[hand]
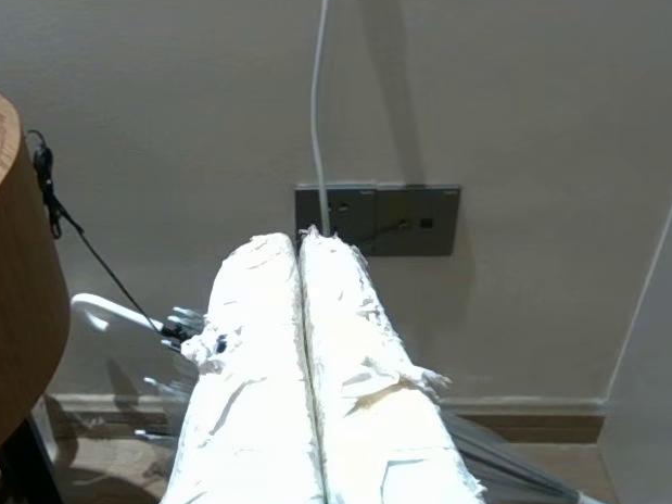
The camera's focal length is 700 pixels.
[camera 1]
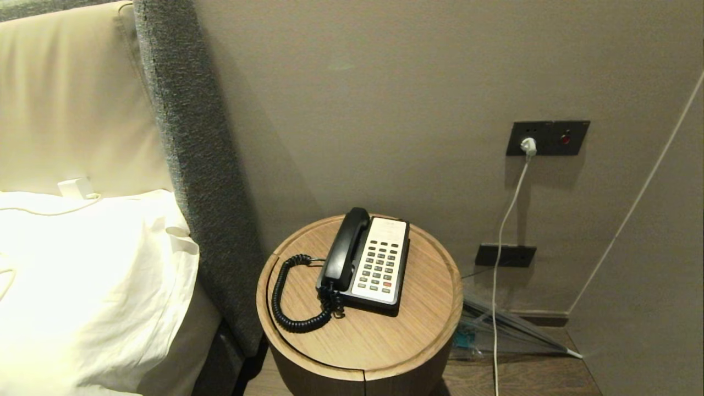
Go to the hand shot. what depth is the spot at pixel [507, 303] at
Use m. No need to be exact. About 0.85 metres
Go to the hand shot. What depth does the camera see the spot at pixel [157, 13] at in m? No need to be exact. About 0.62 metres
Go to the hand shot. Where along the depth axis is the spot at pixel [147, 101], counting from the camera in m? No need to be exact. About 0.68 metres
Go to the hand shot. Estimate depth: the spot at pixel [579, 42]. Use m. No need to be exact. About 0.65 metres
